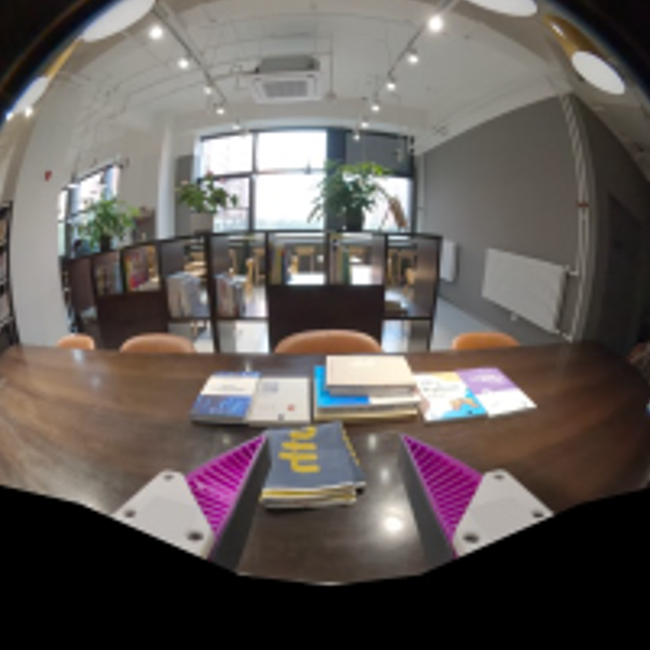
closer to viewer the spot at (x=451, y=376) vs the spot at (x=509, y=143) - the spot at (x=451, y=376)
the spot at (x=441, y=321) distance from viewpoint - 395 centimetres
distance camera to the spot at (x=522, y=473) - 43 centimetres
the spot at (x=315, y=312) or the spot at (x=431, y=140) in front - the spot at (x=315, y=312)
